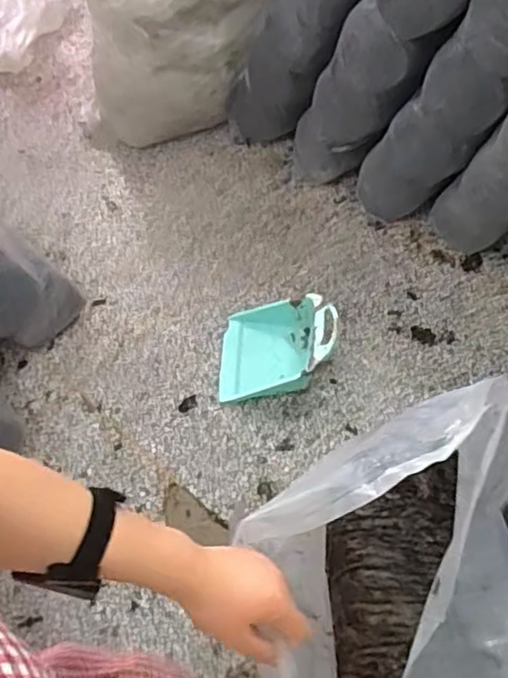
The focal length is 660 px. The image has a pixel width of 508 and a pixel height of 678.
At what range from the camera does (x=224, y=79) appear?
180.9cm

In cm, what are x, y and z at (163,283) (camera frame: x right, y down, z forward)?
(-23.9, -14.9, 175.5)

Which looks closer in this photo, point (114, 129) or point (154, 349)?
point (154, 349)

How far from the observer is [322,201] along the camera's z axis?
1.878 m

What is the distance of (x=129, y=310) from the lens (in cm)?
171.2

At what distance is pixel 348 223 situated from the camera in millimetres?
1810

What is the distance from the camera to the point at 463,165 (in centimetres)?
157.6

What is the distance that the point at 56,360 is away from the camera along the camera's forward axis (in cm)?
163.7

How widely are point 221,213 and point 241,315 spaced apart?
376 mm

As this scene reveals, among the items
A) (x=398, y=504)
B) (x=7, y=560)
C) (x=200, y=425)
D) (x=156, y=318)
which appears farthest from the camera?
(x=156, y=318)

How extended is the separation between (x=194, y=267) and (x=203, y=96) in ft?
1.626

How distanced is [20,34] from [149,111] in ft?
2.176

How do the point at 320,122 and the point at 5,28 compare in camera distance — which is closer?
the point at 320,122

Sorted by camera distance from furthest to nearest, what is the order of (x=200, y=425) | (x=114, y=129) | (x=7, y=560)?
(x=114, y=129) → (x=200, y=425) → (x=7, y=560)

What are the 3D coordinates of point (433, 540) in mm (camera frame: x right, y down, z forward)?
(215, 240, 776)

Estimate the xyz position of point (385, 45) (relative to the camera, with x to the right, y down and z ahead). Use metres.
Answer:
(0.290, -0.641, 1.432)

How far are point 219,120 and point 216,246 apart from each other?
41.6 centimetres

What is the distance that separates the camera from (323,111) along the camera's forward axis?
1.702 metres

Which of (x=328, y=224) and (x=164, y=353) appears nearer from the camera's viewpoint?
(x=164, y=353)

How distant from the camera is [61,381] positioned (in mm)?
1607

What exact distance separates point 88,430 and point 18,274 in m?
0.388

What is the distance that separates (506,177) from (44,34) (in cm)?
170.6

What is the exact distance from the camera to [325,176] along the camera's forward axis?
1866mm
